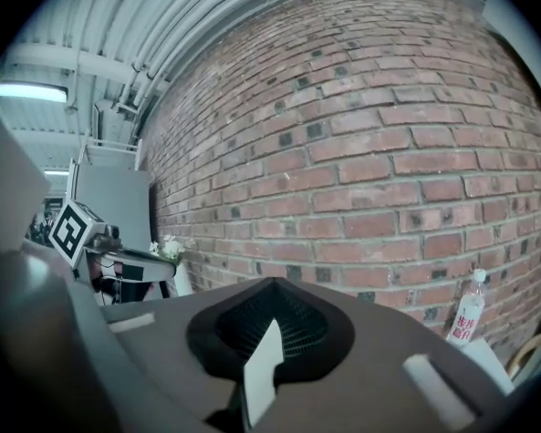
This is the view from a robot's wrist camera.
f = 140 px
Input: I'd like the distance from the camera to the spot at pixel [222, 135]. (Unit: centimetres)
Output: 46.6 cm
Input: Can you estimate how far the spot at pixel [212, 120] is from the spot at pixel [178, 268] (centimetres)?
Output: 67.1 cm
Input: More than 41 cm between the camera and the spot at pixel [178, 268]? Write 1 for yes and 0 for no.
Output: 1
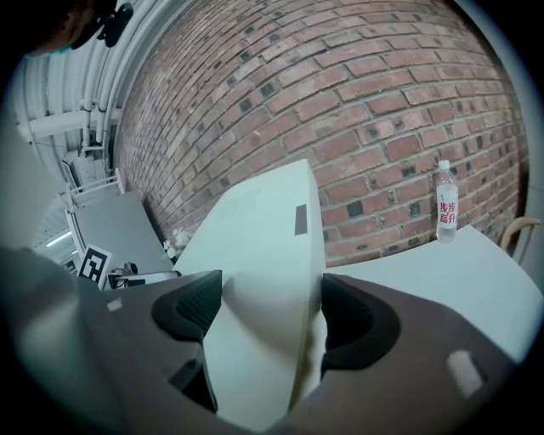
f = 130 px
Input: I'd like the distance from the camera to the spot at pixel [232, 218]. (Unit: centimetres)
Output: 14.3 cm
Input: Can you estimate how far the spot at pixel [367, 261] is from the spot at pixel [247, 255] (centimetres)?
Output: 41.1 cm
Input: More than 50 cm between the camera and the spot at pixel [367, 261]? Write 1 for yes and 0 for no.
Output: 0
